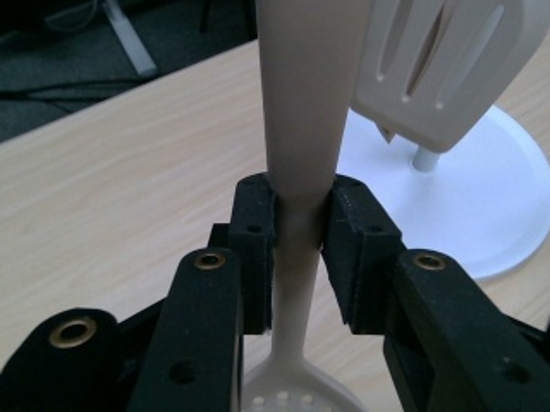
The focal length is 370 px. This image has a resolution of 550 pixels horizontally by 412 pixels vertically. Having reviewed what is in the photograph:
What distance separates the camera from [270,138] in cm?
8.6

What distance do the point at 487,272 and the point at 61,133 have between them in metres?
0.394

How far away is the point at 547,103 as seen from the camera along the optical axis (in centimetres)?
37.0

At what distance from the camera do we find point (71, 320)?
0.062 metres

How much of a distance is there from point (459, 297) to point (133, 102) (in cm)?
38.5

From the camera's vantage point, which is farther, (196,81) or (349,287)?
(196,81)

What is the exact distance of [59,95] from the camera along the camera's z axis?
1323 millimetres

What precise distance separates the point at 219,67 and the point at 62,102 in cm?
115.3

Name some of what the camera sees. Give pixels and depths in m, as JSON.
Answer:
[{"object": "beige slotted spatula", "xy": [446, 59], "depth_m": 0.173}, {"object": "beige slotted spoon", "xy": [303, 103], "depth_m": 0.076}, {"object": "white utensil stand", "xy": [468, 187], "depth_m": 0.308}]

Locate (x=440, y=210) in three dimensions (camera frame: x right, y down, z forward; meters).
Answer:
(0.132, 0.003, 0.298)

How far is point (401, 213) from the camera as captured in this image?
297 mm

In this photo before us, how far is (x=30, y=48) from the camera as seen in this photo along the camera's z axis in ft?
4.800

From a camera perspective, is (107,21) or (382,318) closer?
(382,318)

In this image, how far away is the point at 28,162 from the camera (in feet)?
1.130

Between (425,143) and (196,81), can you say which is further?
(196,81)

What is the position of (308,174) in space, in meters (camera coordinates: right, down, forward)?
(0.008, -0.008, 0.091)

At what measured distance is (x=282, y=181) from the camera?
0.307ft

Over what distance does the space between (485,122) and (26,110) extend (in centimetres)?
144.4
